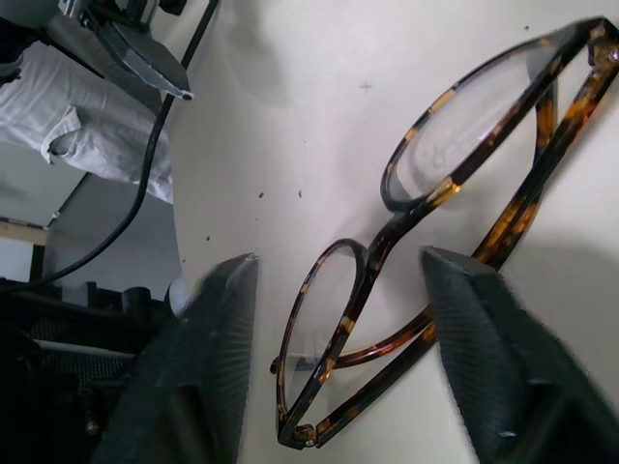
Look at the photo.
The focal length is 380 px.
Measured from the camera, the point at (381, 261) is 12.3 cm away.
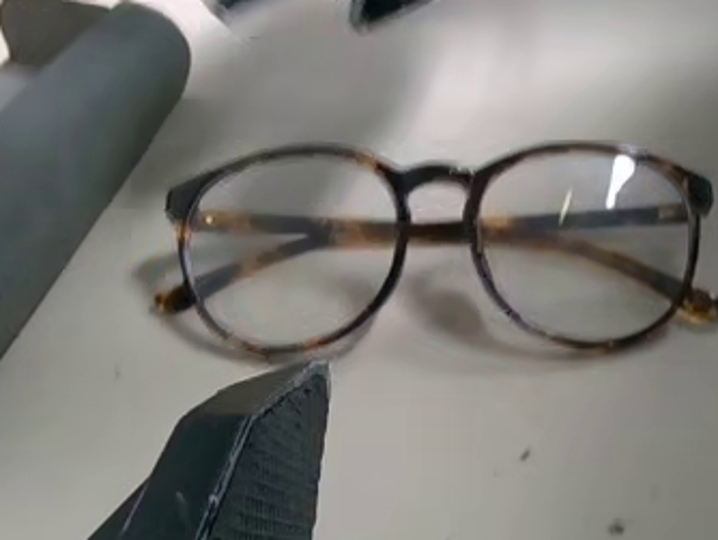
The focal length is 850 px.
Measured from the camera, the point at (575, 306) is 19.9 cm away.
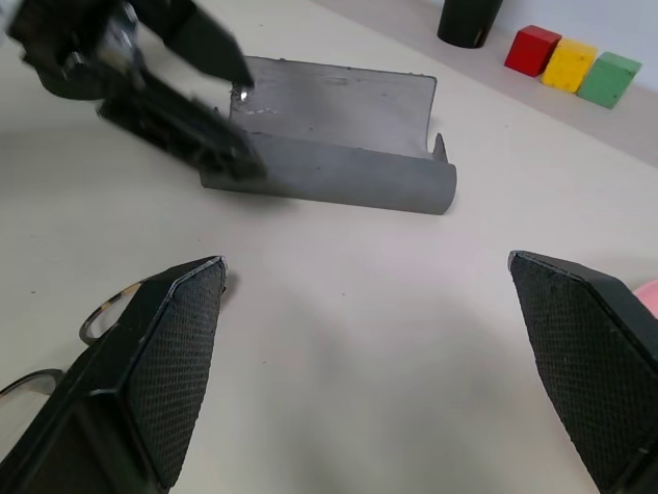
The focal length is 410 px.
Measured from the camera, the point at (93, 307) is 19.1 cm away.
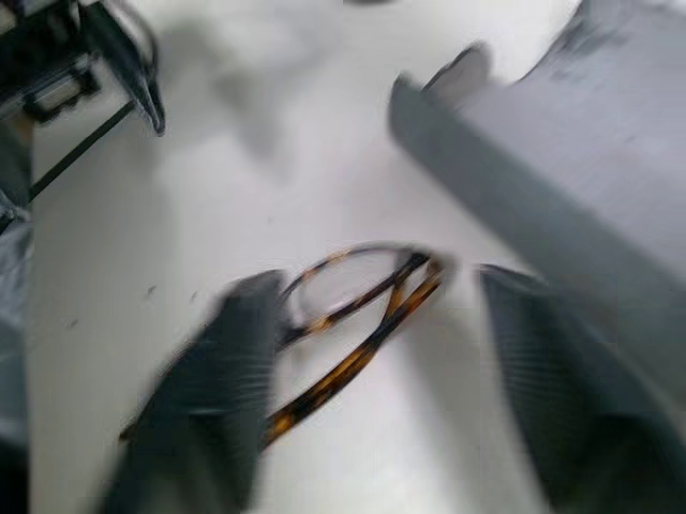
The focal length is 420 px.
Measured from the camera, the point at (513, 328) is 8.5 cm away.
